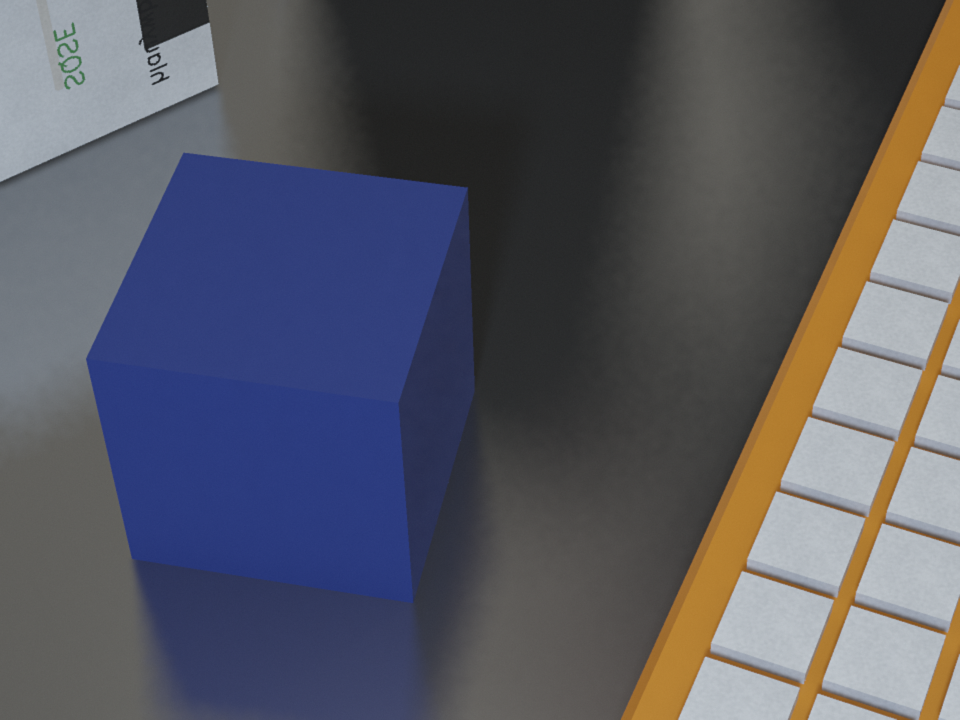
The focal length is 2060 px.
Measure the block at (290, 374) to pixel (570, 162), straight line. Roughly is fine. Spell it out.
thirteen centimetres
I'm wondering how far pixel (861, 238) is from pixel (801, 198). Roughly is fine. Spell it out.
three centimetres
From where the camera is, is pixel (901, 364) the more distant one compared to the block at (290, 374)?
yes
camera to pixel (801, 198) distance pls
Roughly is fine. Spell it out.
forty-four centimetres
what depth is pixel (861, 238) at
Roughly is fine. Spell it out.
forty-one centimetres
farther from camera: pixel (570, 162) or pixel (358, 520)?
pixel (570, 162)
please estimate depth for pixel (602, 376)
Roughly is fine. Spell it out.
forty centimetres
